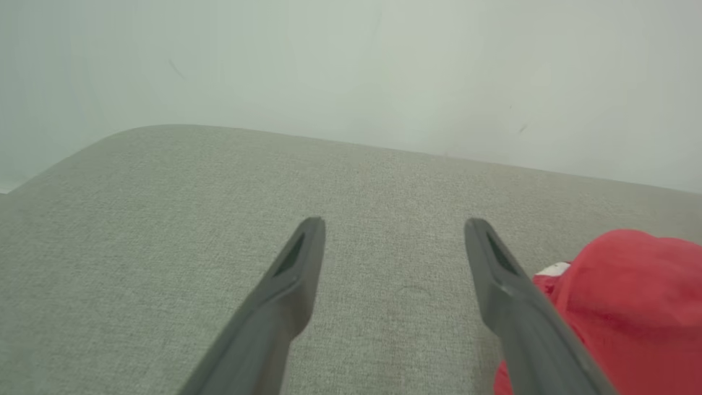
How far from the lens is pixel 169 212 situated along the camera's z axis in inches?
11.46

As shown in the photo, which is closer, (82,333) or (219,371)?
(219,371)

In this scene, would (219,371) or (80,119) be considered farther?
(80,119)

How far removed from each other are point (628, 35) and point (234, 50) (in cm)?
61.3

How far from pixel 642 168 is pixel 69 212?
2.721ft

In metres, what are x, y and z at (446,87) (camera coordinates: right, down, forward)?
(0.158, -0.181, 0.571)

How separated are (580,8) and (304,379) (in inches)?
23.94

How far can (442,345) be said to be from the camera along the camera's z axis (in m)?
0.196

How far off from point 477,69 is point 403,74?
11.8cm

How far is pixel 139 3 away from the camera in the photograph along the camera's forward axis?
0.560 meters

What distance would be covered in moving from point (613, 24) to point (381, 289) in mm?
563

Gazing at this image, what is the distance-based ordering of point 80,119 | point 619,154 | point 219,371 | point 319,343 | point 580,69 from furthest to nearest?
point 80,119, point 619,154, point 580,69, point 319,343, point 219,371

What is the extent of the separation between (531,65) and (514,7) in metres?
0.091

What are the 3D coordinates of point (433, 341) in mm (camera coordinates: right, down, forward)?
(49, 85, 197)

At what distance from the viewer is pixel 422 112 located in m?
0.596

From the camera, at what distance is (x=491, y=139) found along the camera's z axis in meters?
0.605

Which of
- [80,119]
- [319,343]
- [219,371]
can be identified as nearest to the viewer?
[219,371]

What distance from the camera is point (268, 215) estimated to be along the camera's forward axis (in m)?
0.290

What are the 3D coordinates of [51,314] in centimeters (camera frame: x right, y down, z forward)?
(-17.4, 6.8, 20.7)

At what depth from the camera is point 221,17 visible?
21.91 inches

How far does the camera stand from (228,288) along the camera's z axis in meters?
0.225

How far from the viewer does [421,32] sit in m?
0.535

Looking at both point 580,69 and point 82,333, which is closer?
point 82,333
